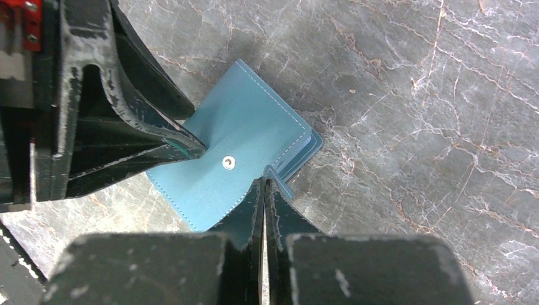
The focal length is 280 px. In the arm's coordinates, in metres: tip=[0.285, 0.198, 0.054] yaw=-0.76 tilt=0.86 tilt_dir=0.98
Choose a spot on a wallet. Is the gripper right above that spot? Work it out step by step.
Wallet: at (259, 139)
Going straight down, the gripper lands at: (278, 174)
Gap right in the picture: about -0.008 m
Gap up in the picture: about 0.026 m
Picture right, in the arm's axes = (cos(yaw), sin(yaw)) = (cos(-0.76), sin(-0.76)) = (0.725, -0.689)
Picture up, in the arm's axes = (-sin(yaw), cos(yaw)) = (0.689, 0.725)
Move = gap right * picture right + gap up * picture up = -0.008 * (0.725, -0.689) + 0.026 * (0.689, 0.725) = (0.012, 0.024) m
New position = tip + move = (0.285, 0.198) + (0.012, 0.024) = (0.297, 0.222) m
Distance to move = sqrt(0.012^2 + 0.024^2) = 0.027 m
Lined up (within 0.02 m)? 0.027 >= 0.02, so no
